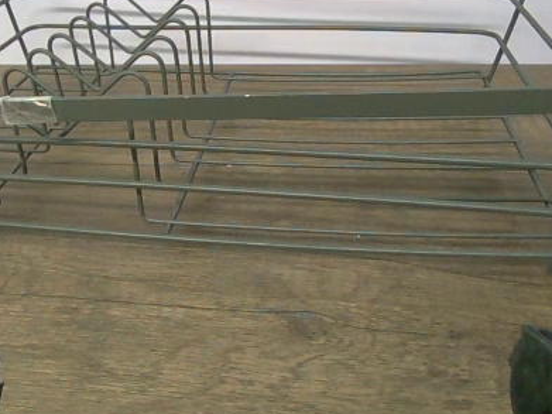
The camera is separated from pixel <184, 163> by 368 mm.
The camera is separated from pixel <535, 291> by 275 mm.
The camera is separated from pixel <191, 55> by 464 mm.
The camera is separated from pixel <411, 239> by 305 mm.
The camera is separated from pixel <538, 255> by 287 mm.
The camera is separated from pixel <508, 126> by 396 mm.
